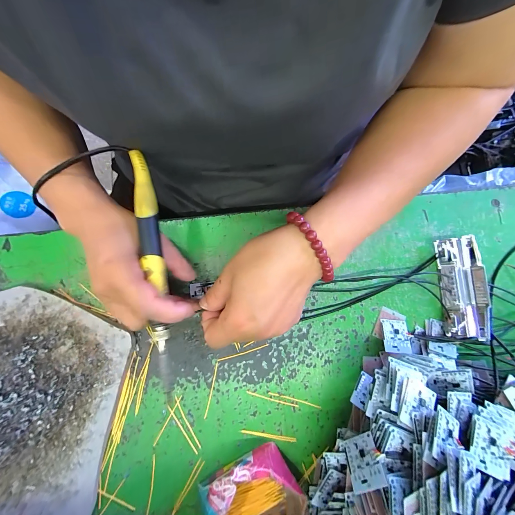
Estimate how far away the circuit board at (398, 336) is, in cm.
24.6
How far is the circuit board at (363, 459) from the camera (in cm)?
17.9
